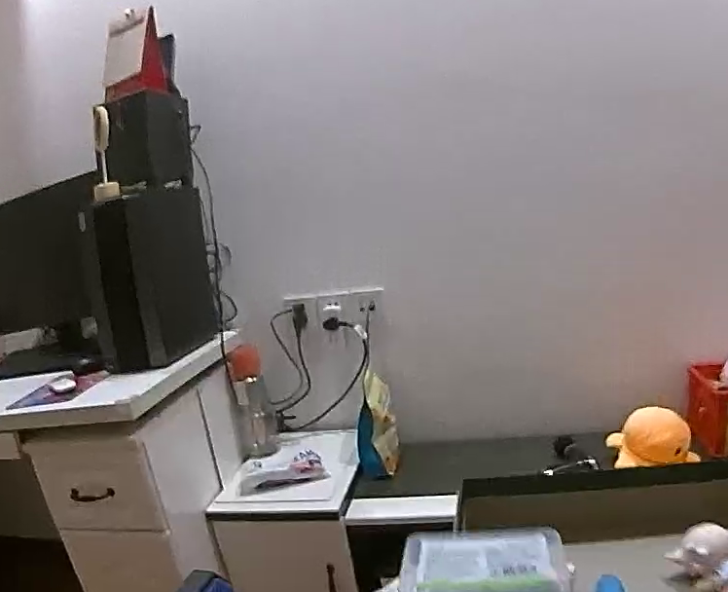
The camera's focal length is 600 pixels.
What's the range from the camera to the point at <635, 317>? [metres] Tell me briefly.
Looks like 1.33m.
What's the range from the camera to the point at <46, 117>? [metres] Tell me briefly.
Looks like 1.55m.
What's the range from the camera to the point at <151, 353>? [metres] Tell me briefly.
Looks like 1.20m.
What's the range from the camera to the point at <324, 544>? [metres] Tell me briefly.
Looks like 1.13m.
